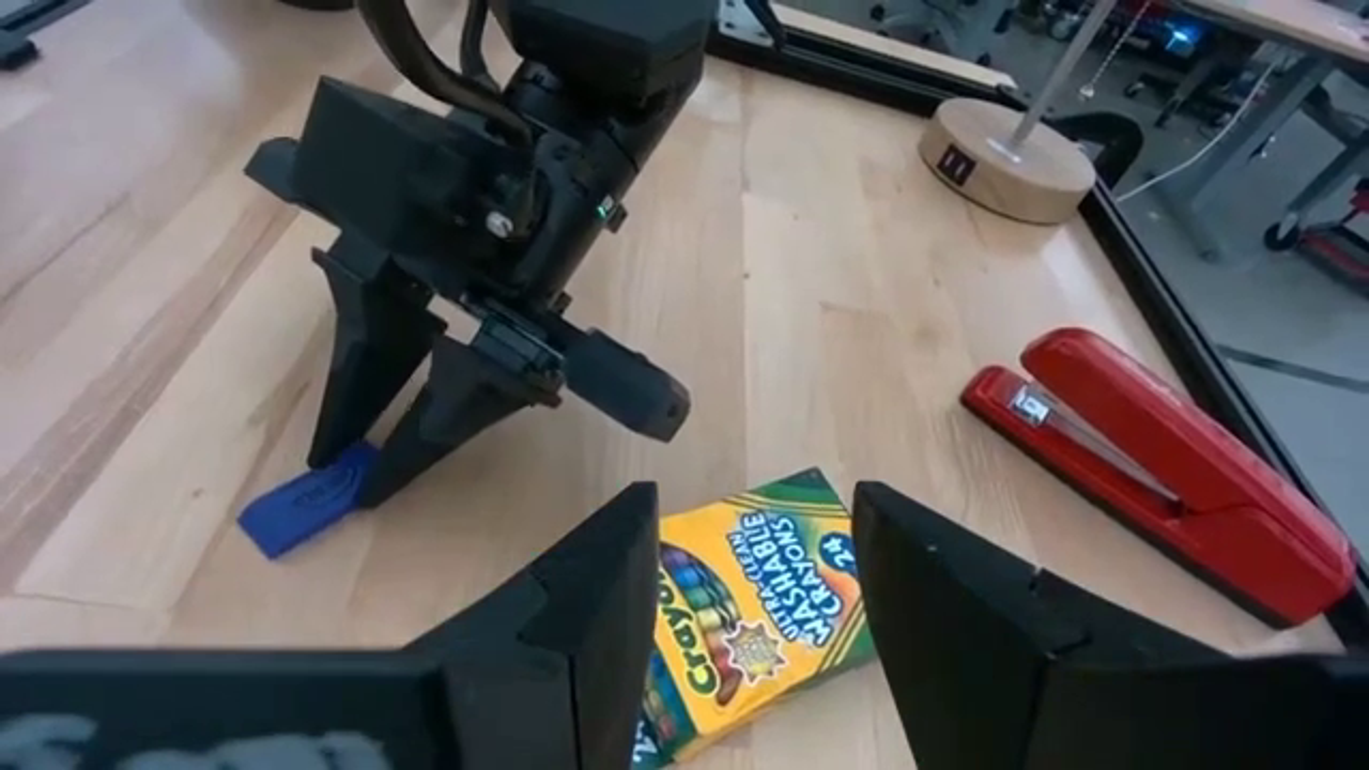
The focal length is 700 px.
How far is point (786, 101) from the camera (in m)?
0.58
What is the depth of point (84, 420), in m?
0.25
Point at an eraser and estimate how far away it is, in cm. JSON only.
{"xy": [306, 507], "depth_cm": 24.2}
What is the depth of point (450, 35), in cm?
51.0
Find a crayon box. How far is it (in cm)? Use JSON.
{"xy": [747, 604], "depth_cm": 23.8}
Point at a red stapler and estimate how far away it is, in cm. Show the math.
Position in the image: (1158, 463)
Endpoints: (1129, 527), (1209, 418)
Size in pixels = √((1209 − 1129)² + (527 − 418)²) = 135 px
Actual size ≈ 6.3 cm
Distance = focal length × actual size / size in pixels = 700 × 6.3 / 135 = 32.7 cm
